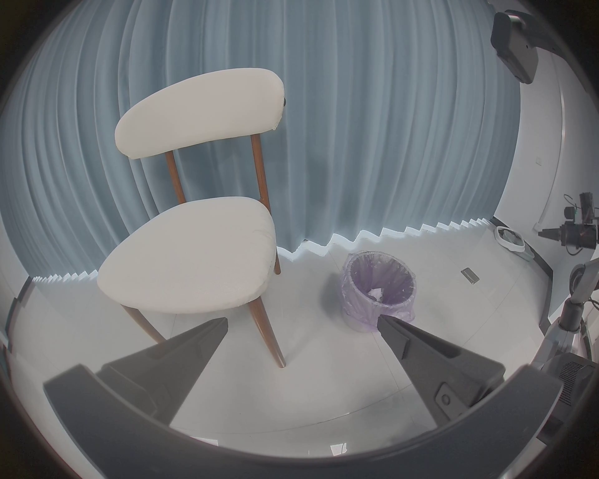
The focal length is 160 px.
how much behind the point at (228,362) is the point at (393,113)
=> Approximately 0.131 m
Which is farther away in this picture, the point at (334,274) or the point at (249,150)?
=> The point at (334,274)
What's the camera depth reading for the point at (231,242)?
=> Approximately 0.276 m
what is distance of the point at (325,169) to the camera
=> Approximately 0.657 m
